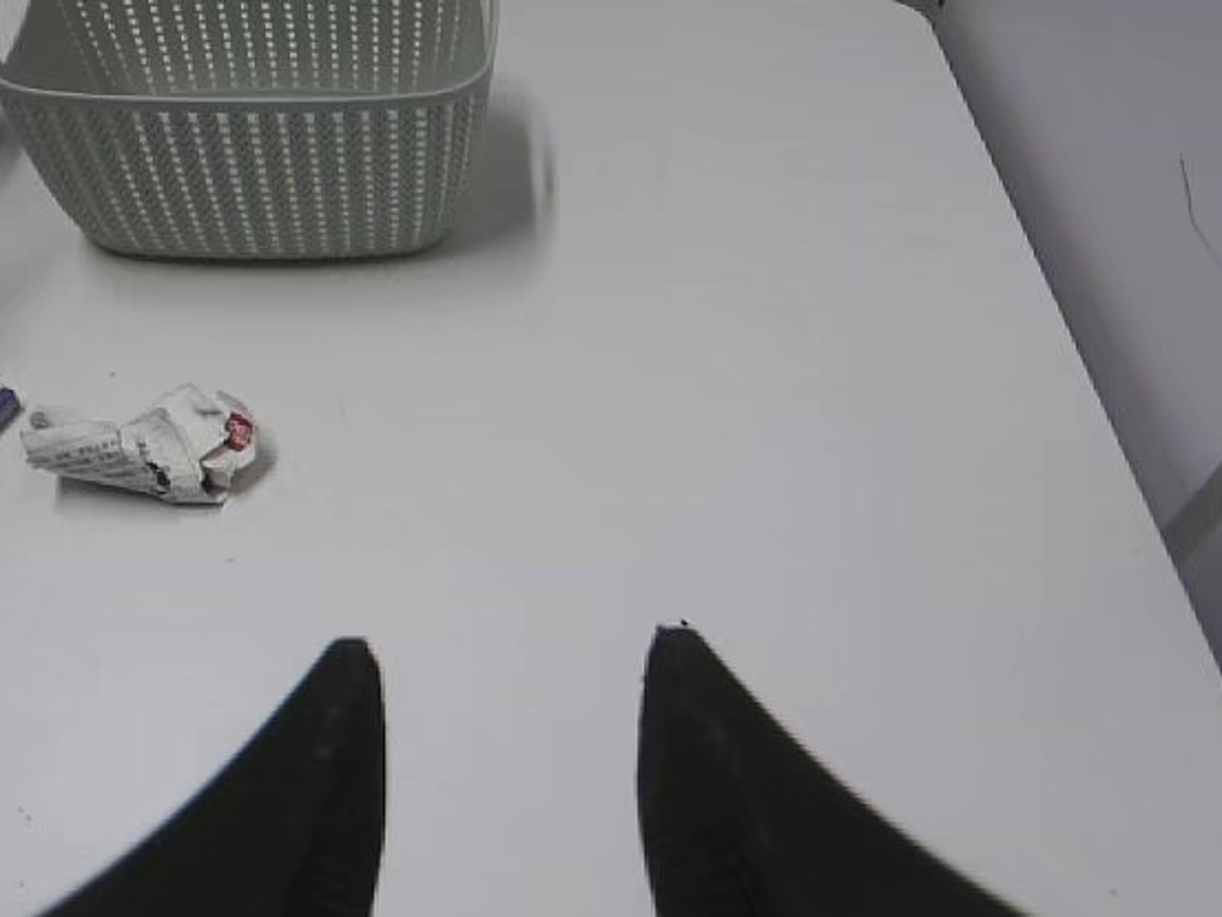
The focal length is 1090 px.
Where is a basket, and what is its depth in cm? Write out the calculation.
Pixel: (242, 122)
Opposite edges: (14, 130), (483, 130)
Span in the image = 483 − 14 = 469 px
True span ≈ 18.9 cm
Distance = focal length × true span / span in the image = 1090 × 18.9 / 469 = 43.9 cm
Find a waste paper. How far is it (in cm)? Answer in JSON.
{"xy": [151, 444], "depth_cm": 40.4}
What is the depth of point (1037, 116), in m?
0.590
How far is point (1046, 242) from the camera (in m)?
0.562
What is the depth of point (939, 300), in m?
0.505
